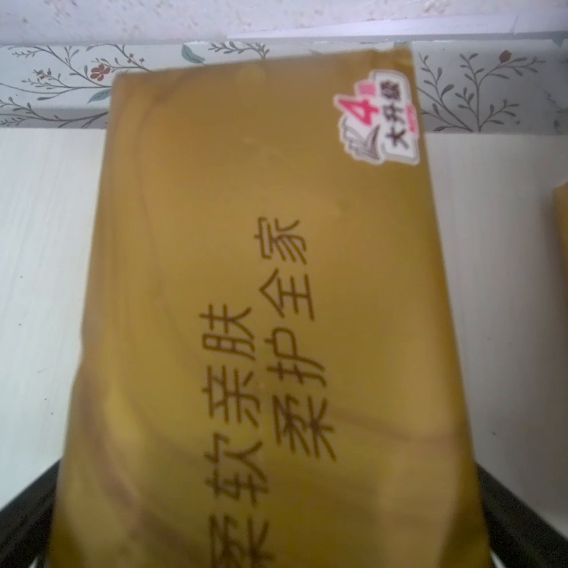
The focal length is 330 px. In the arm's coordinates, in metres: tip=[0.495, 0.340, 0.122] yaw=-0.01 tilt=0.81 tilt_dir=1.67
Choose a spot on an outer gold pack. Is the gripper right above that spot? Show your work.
Outer gold pack: at (270, 439)
Going straight down, the gripper lands at: (266, 456)
Error right in the picture ≈ 0.006 m
Error up in the picture ≈ 0.009 m
Picture right, in the arm's axes = (cos(yaw), sin(yaw)) = (cos(-0.01), sin(-0.01)) = (1.000, -0.010)
Picture up, in the arm's axes = (-sin(yaw), cos(yaw)) = (0.010, 1.000)
Move = error right × picture right + error up × picture up = 0.006 × (1.000, -0.010) + 0.009 × (0.010, 1.000) = (0.006, 0.009) m
Goal = tip + move = (0.495, 0.340) + (0.006, 0.009) = (0.501, 0.349) m
Length of the move = √(0.006² + 0.009²) = 0.011 m
Lined up (within 0.02 m)? 0.011 < 0.02, so yes
